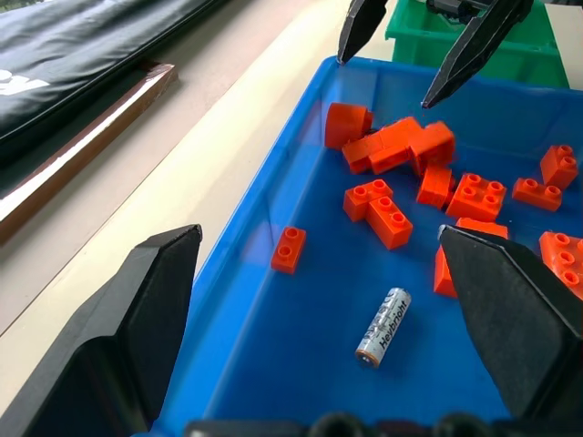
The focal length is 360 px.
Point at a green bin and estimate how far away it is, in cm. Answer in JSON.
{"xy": [526, 58], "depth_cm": 28.3}
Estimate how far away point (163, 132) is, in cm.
32.9
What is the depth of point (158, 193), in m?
0.281
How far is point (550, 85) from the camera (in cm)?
29.2
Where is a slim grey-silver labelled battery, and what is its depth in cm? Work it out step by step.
Location: (375, 341)
Opposite edges: (364, 364), (402, 289)
Apparent size = √((402 - 364)² + (364 - 289)²) = 84 px
Actual size ≈ 4.8 cm
Distance = focal length · actual size / apparent size = 360 · 4.8 / 84 = 20.6 cm
